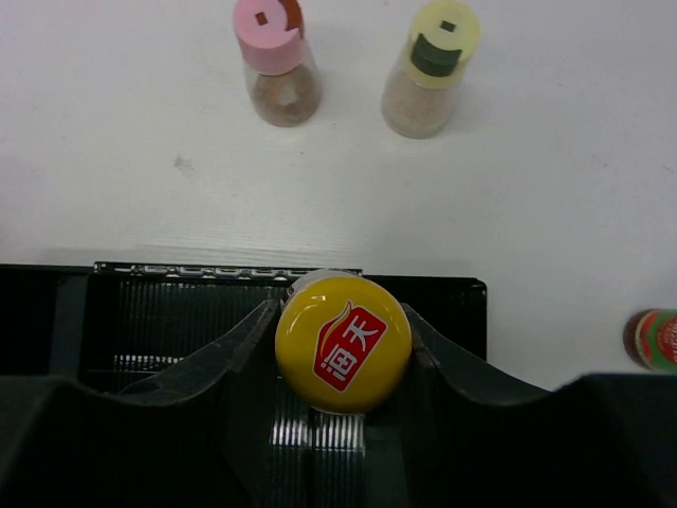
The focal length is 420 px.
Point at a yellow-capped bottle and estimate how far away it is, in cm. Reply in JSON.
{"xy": [344, 332], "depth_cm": 9.7}
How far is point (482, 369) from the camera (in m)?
0.082
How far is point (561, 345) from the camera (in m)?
0.353
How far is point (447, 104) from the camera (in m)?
0.330
